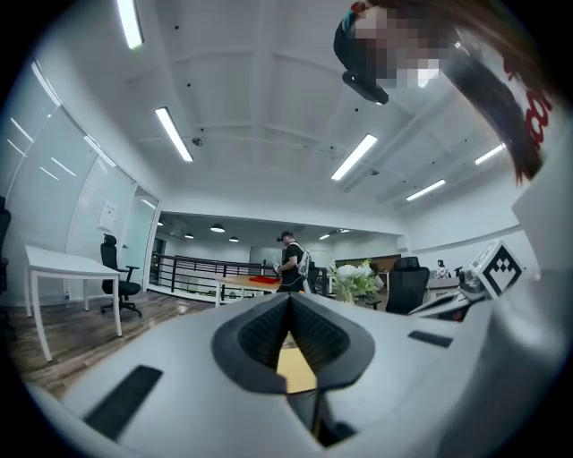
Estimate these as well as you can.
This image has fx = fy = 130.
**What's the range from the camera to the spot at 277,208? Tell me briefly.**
The range from the camera to the spot at 277,208 is 3.41m.

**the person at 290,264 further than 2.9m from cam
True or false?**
false

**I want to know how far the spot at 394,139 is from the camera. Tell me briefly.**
Along the camera's viewing axis, the spot at 394,139 is 2.04m out.

